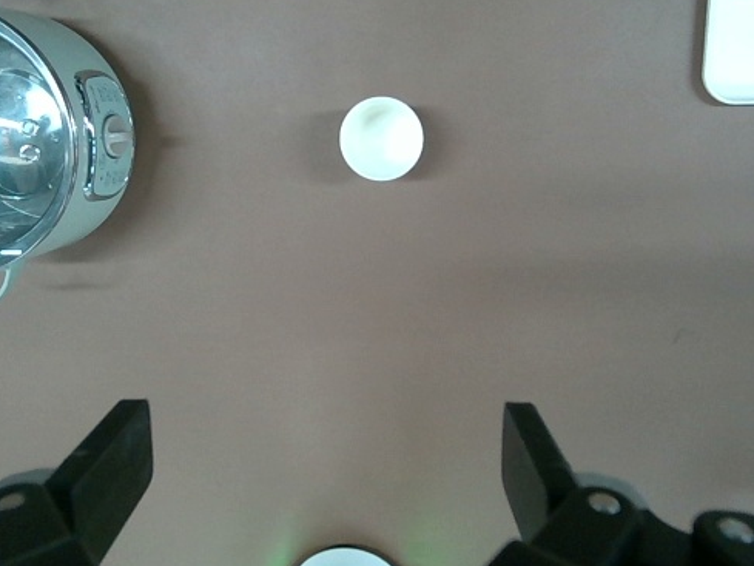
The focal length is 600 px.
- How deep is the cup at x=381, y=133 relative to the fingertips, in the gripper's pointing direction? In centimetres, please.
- approx. 41.0 centimetres
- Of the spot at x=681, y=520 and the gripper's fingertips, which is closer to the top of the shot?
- the gripper's fingertips
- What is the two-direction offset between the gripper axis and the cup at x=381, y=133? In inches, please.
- 1.0 inches to the right, then 3.8 inches up
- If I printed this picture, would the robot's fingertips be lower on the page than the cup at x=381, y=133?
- yes
